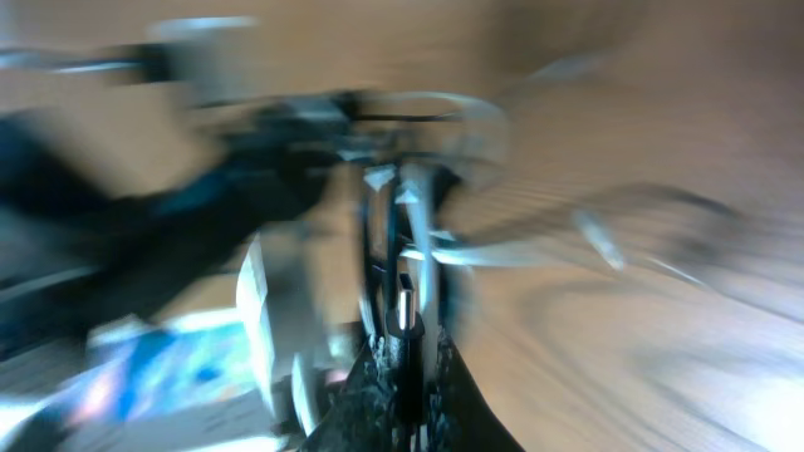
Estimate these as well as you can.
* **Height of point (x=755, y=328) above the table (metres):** 0.00
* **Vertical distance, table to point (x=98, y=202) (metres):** 0.26
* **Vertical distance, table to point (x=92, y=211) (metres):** 0.27
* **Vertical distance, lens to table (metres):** 0.21
